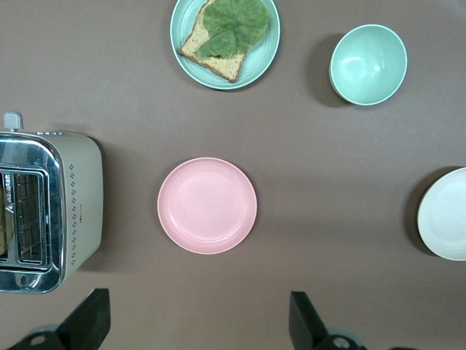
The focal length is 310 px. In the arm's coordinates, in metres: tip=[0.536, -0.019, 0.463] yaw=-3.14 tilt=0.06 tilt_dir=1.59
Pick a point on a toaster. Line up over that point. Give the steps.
Toaster: pixel (48, 171)
Spot straight below the gripper: (214, 188)
Error right in the image ~ -0.238 m
Error up in the image ~ 0.054 m
Image right, in the arm's axes = (cos(yaw), sin(yaw)) = (cos(-3.14), sin(-3.14)) = (-1.000, -0.002)
Image up, in the arm's axes = (-sin(yaw), cos(yaw)) = (0.002, -1.000)
Move = error right * image right + error up * image up = -0.238 * (-1.000, -0.002) + 0.054 * (0.002, -1.000) = (0.238, -0.054) m
New position = tip + move = (0.536, -0.019) + (0.238, -0.054) = (0.774, -0.073) m
Distance to move = sqrt(0.238**2 + (-0.054)**2) = 0.244 m
Lined up before the move (within 0.02 m)? 0.244 >= 0.02, so no
